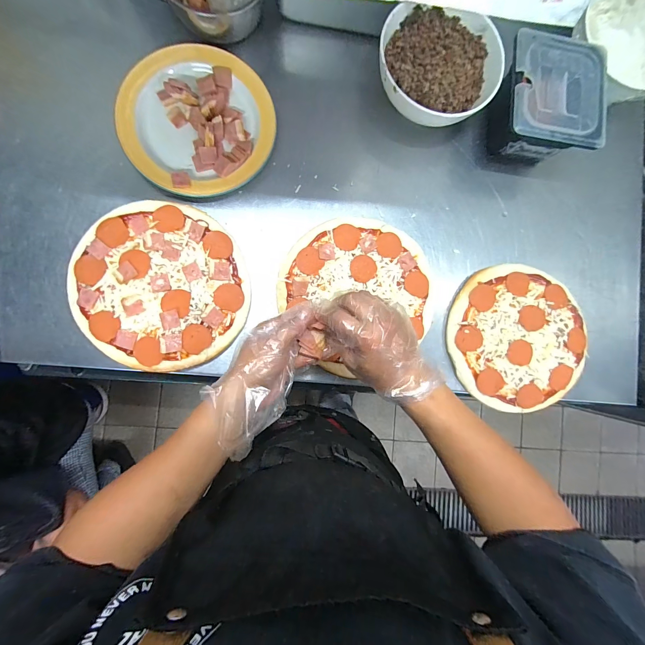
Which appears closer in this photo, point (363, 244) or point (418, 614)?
point (418, 614)

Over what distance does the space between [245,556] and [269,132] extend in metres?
0.568

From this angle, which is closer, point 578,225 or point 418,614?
point 418,614

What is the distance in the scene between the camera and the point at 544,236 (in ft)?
1.878

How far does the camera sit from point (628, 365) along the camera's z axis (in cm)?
59.2

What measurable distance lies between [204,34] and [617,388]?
990 mm

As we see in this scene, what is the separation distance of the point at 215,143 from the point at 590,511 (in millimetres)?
2231

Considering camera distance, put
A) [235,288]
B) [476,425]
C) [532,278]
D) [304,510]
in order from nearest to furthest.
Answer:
[304,510] → [476,425] → [235,288] → [532,278]

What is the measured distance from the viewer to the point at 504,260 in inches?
22.14

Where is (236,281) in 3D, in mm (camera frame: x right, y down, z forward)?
(-139, -66, 494)

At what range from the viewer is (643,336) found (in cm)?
62.8

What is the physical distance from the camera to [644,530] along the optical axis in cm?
159.2

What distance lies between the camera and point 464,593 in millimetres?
211

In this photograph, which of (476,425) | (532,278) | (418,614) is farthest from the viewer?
(532,278)

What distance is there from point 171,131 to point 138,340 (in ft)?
1.145

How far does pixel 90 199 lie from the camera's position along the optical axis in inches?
19.74

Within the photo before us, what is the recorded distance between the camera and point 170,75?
0.496 meters

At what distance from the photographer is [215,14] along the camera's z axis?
0.484m

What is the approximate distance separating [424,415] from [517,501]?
0.378ft

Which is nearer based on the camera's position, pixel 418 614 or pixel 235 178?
pixel 418 614

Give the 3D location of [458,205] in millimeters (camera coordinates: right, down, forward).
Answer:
(247, -212, 559)

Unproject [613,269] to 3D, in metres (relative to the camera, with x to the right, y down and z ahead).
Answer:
(0.563, -0.102, 0.592)

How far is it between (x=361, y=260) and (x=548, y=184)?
15.92 inches
